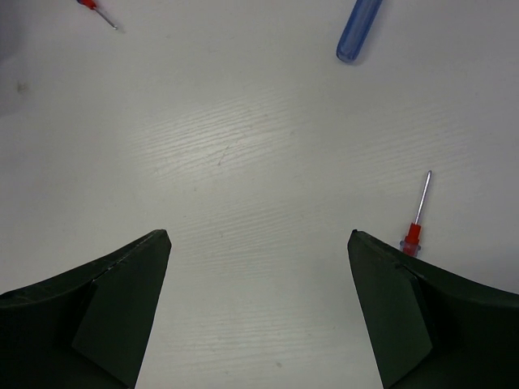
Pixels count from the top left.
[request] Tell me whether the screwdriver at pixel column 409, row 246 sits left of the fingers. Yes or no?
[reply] no
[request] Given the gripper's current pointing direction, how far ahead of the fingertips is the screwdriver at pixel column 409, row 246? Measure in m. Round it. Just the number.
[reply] 0.05
